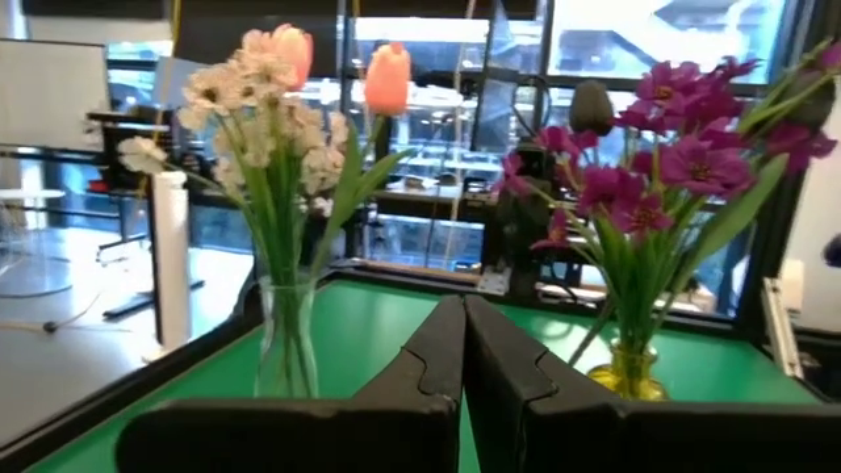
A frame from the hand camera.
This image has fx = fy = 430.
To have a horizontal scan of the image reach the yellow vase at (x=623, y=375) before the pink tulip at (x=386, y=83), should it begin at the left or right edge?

right

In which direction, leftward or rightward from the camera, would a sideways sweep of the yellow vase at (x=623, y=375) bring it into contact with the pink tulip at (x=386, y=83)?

leftward

